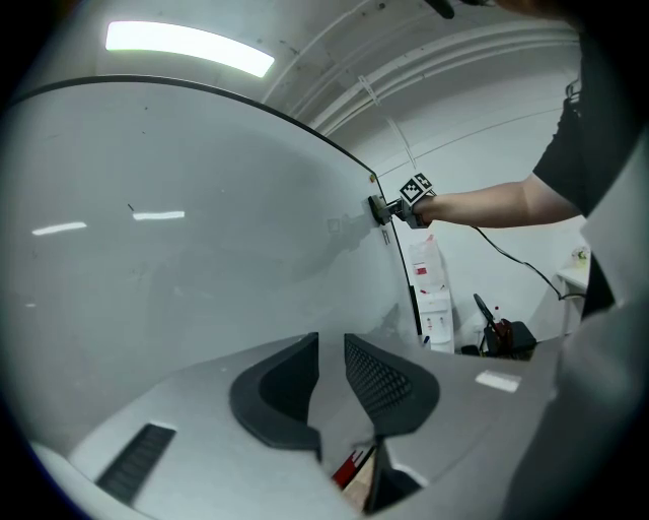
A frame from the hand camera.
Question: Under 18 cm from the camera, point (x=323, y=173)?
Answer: no

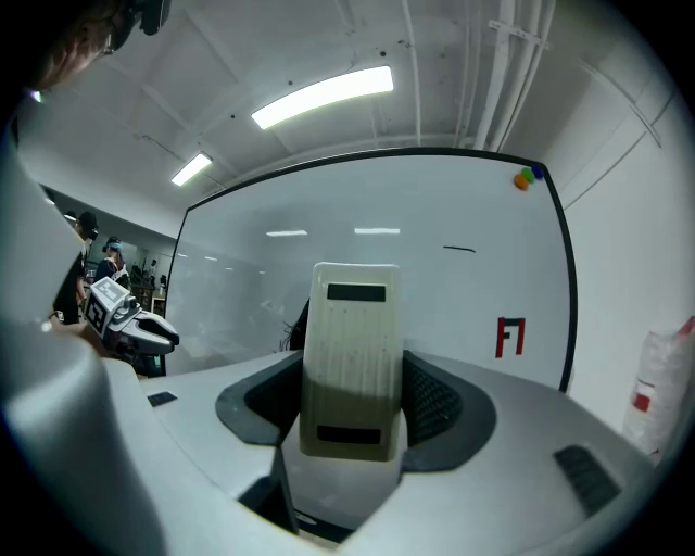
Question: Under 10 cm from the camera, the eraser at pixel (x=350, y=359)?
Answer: yes

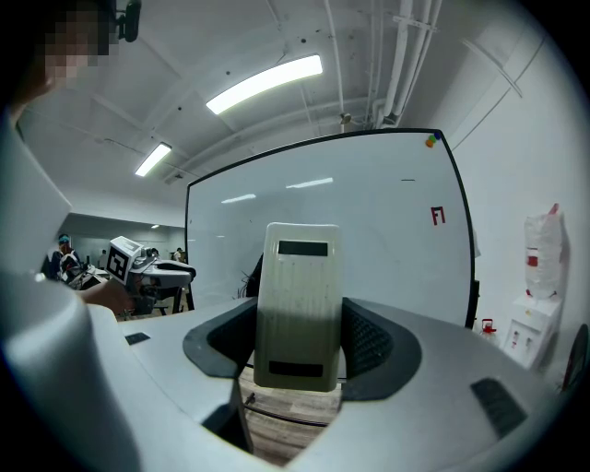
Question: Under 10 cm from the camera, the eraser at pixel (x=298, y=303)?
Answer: yes

